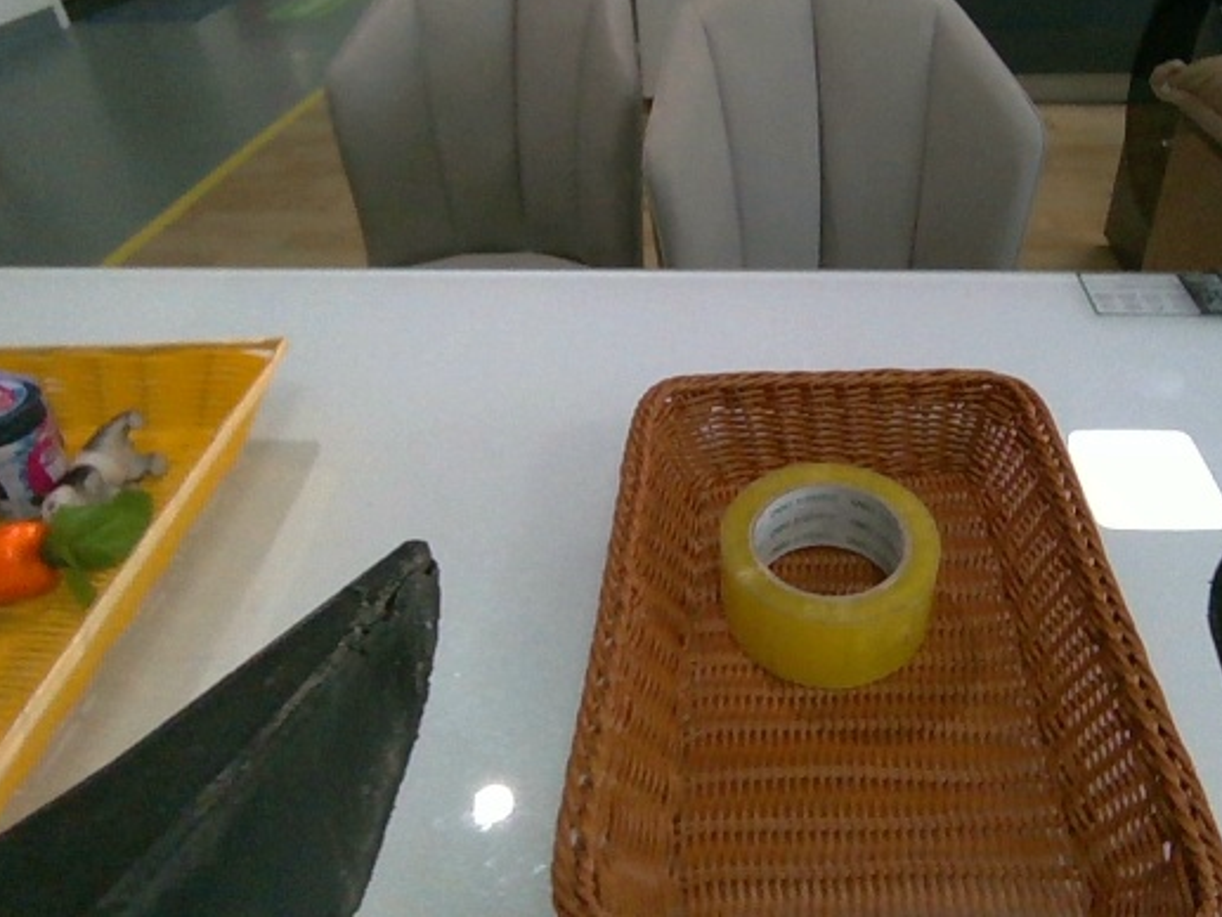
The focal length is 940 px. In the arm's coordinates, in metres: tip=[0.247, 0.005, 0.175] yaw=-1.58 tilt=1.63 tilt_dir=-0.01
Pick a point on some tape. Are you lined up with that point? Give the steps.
Tape: pixel (811, 639)
Spot straight below the gripper: below the image
Offset right in the image ≈ 0.013 m
Offset up in the image ≈ 0.261 m
Image right, in the arm's axes = (cos(yaw), sin(yaw)) = (cos(-1.58), sin(-1.58)) = (-0.009, -1.000)
Image up, in the arm's axes = (-sin(yaw), cos(yaw)) = (1.000, -0.009)
Move = offset right * image right + offset up * image up = 0.013 * (-0.009, -1.000) + 0.261 * (1.000, -0.009) = (0.261, -0.015) m
New position = tip + move = (0.247, 0.005) + (0.261, -0.015) = (0.508, -0.010) m
Length of the move = sqrt(0.261^2 + (-0.015)^2) = 0.261 m
Lined up (within 0.02 m)? 0.261 >= 0.02, so no
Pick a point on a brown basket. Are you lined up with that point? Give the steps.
Brown basket: pixel (1012, 776)
Spot straight below the gripper: below the image
Offset right in the image ≈ 0.102 m
Offset up in the image ≈ 0.218 m
Image right, in the arm's axes = (cos(yaw), sin(yaw)) = (cos(-1.58), sin(-1.58)) = (-0.009, -1.000)
Image up, in the arm's axes = (-sin(yaw), cos(yaw)) = (1.000, -0.009)
Move = offset right * image right + offset up * image up = 0.102 * (-0.009, -1.000) + 0.218 * (1.000, -0.009) = (0.217, -0.104) m
New position = tip + move = (0.247, 0.005) + (0.217, -0.104) = (0.464, -0.099) m
Length of the move = sqrt(0.217^2 + (-0.104)^2) = 0.241 m
Lined up (within 0.02 m)? 0.241 >= 0.02, so no
